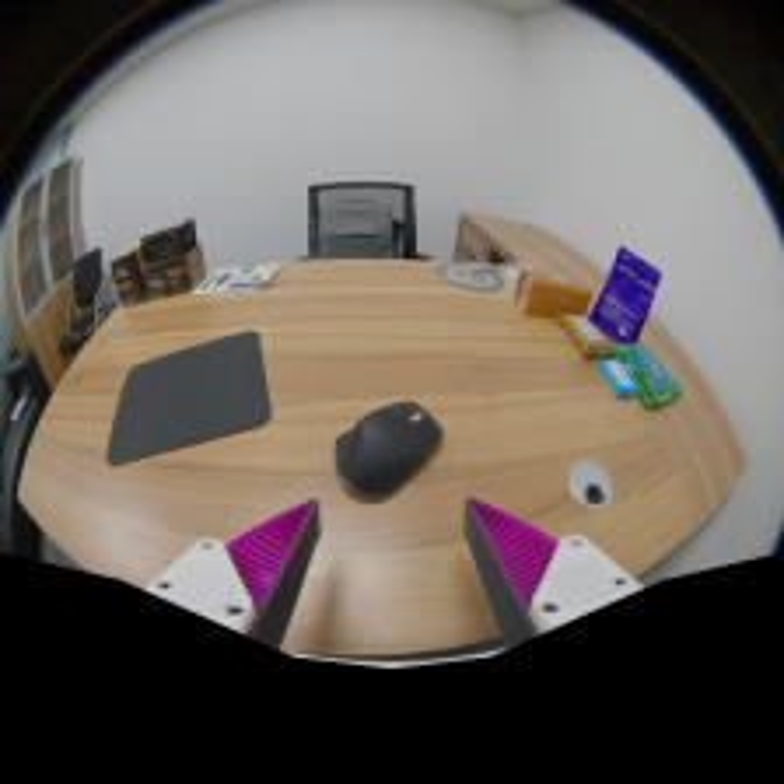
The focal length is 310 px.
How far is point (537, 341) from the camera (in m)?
0.486
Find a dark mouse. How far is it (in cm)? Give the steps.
Location: (386, 446)
Opposite edges: (357, 420), (411, 474)
Size in the image = √((411 - 357)² + (474 - 420)²) = 76 px
True size ≈ 7.1 cm
Depth = focal length · true size / size in the image = 310 · 7.1 / 76 = 29.0 cm
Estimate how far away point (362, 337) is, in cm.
45.7
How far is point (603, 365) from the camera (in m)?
0.435
